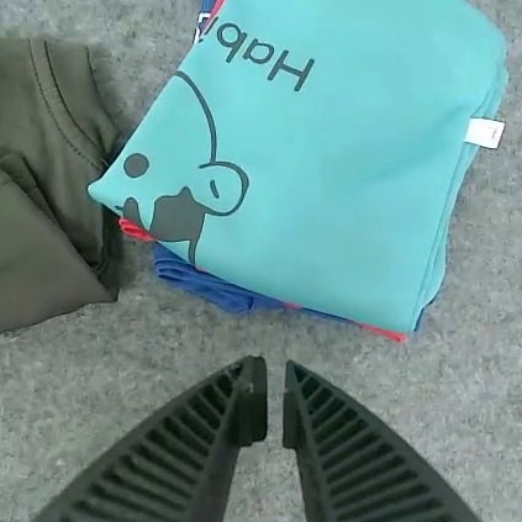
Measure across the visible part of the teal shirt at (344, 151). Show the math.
True size ≈ 13.4 cm
Edges: (169, 80), (456, 197)
Size in the image = √((456 − 169)² + (197 − 80)²) = 310 px
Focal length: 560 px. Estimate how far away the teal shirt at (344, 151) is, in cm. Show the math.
Distance from the camera = focal length × true size / size in the image = 560 × 13.4 / 310 = 24.2 cm
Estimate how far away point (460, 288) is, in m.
0.32
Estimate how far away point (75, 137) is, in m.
0.28
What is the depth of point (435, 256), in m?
0.23
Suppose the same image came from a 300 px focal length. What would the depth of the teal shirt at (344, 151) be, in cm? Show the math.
Distance from the camera = focal length × true size / size in the image = 300 × 13.4 / 310 = 13.0 cm
